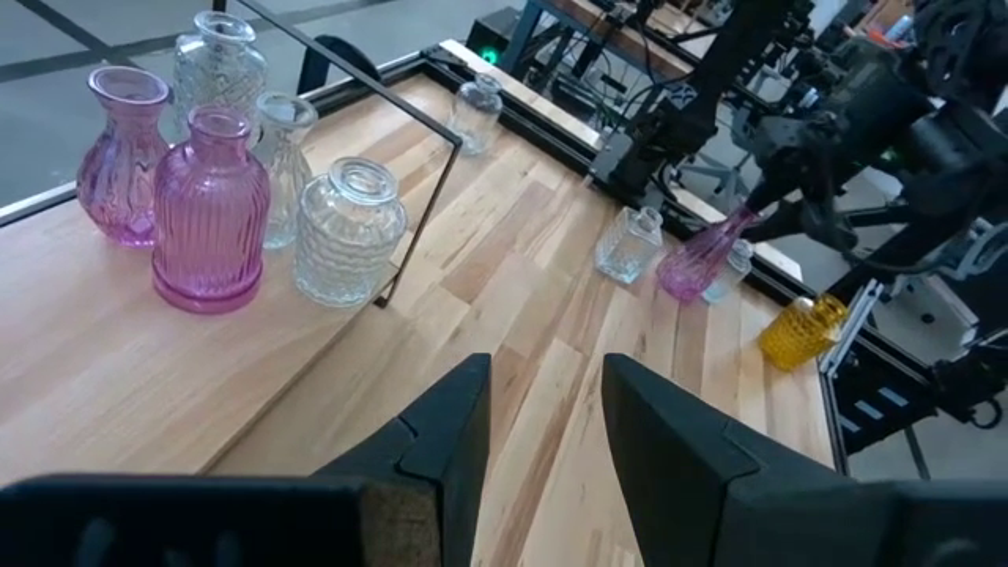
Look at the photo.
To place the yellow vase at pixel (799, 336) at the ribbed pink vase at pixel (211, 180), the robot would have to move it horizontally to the left in the image.
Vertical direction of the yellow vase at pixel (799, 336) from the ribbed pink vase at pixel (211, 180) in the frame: down
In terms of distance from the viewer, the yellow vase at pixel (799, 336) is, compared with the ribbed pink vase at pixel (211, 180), farther.
